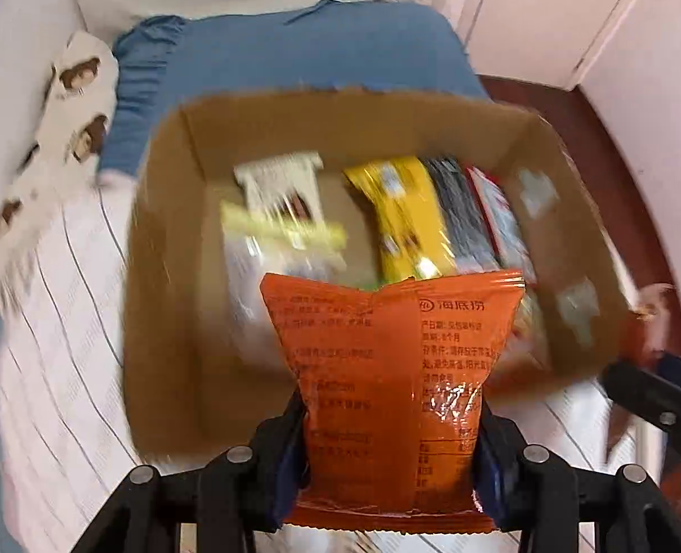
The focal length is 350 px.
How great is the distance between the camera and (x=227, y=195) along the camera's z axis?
1.118 feet

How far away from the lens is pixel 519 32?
4.062 feet

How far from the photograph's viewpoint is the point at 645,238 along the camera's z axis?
125.7 cm

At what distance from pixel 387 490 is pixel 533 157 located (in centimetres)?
34.2

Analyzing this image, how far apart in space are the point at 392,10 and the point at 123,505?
1503 mm

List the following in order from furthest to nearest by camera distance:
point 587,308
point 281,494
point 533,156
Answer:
1. point 533,156
2. point 587,308
3. point 281,494

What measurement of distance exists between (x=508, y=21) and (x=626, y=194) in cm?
112.9

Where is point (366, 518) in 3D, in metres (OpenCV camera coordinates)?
(0.006, 0.076, 0.088)

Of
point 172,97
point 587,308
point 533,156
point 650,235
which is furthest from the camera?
point 650,235

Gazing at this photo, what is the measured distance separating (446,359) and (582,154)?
6.484 feet

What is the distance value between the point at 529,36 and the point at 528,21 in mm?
107

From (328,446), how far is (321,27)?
129.8cm

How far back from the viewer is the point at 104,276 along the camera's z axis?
1.058 feet

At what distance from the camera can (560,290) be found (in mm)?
279

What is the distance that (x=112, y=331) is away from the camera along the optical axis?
0.308 m

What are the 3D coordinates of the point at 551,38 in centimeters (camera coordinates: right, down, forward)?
(107.4, -131.6, 122.6)

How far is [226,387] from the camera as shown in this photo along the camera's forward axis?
27.3cm

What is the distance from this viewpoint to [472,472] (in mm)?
79

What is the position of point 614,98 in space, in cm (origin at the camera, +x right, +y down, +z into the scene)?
(149.3, -104.3, 124.6)

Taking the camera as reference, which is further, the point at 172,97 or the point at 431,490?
the point at 172,97

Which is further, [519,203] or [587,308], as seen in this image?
[519,203]

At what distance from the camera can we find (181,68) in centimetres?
91.3
